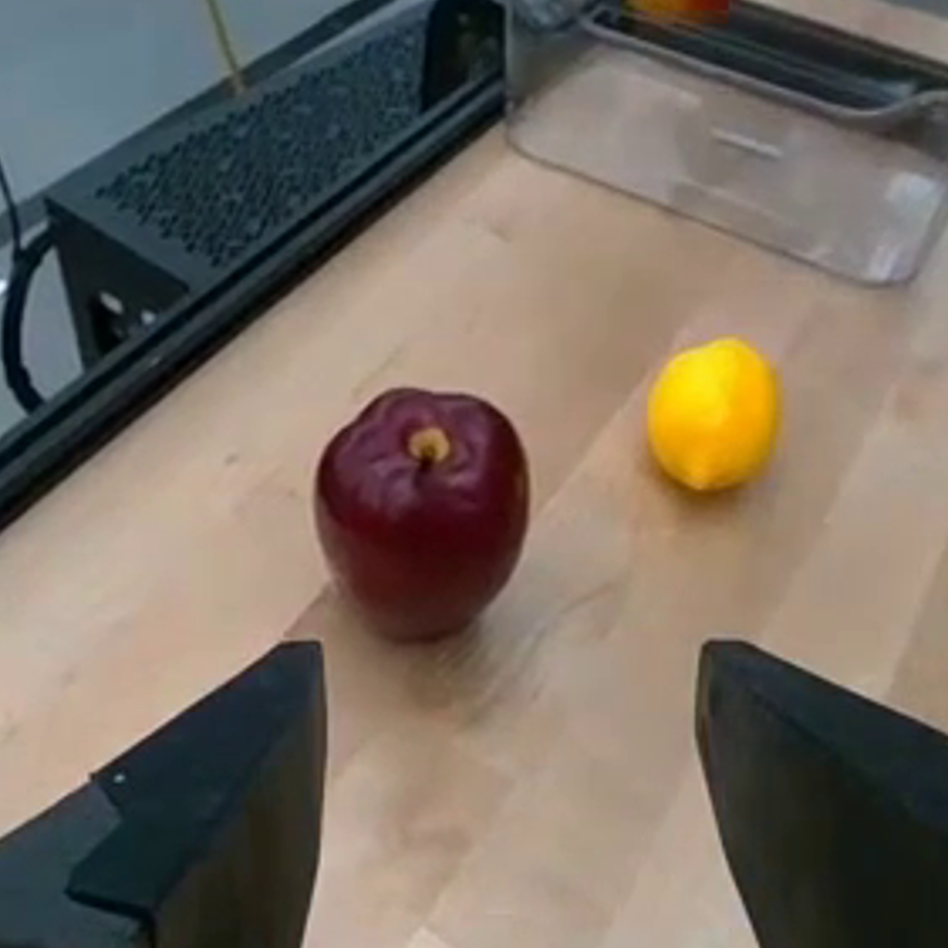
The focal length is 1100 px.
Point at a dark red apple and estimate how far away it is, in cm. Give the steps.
Location: (420, 511)
Opposite edges: (421, 389), (421, 642)
Size in pixels = 642 - 389 = 253 px
True size: about 8.3 cm
Distance = focal length * true size / size in pixels = 1100 * 8.3 / 253 = 36.1 cm
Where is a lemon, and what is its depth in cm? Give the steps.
Location: (710, 413)
Opposite edges: (713, 342), (713, 494)
Size in pixels = 494 - 342 = 152 px
True size: about 6.0 cm
Distance = focal length * true size / size in pixels = 1100 * 6.0 / 152 = 43.4 cm
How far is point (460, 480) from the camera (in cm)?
33.3
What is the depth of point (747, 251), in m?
0.549
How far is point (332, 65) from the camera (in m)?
1.201
